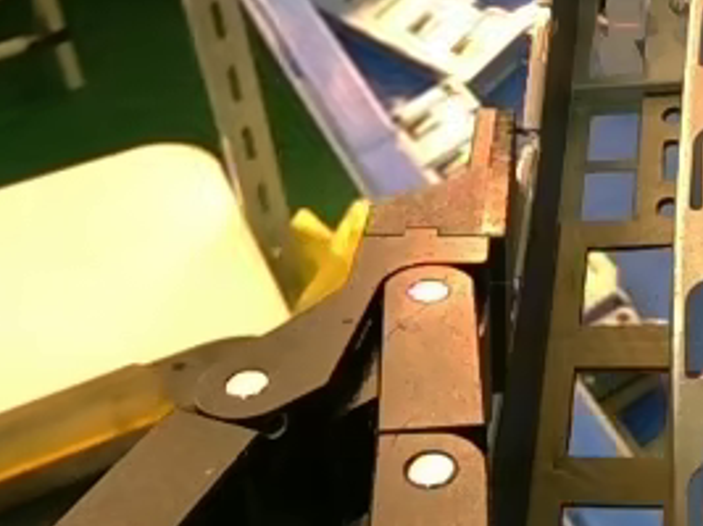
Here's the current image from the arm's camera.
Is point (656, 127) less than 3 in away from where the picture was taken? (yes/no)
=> No
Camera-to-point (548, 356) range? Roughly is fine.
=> 6 in
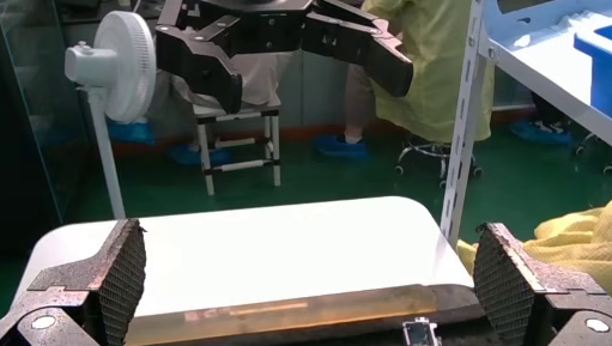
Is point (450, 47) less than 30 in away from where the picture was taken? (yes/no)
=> No
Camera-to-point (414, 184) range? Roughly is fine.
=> 98 in
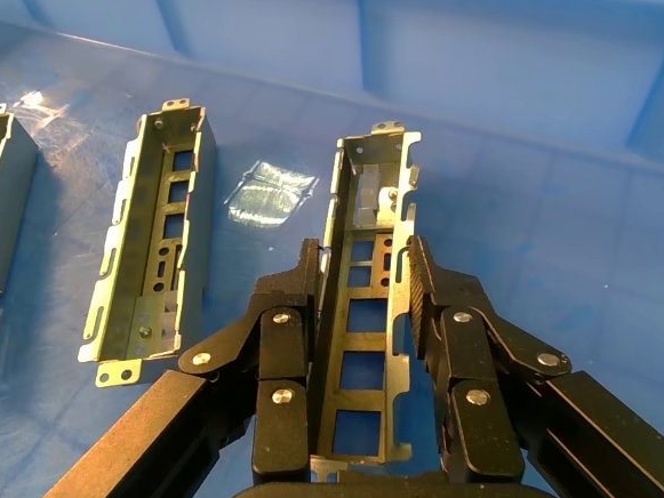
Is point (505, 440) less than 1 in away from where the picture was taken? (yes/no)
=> No
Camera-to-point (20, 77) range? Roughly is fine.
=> 12 in
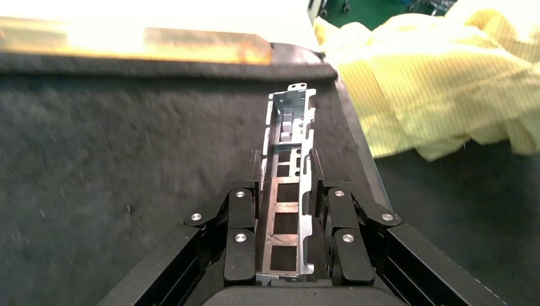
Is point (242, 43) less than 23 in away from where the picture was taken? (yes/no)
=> Yes
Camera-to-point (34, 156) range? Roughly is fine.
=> 7 in
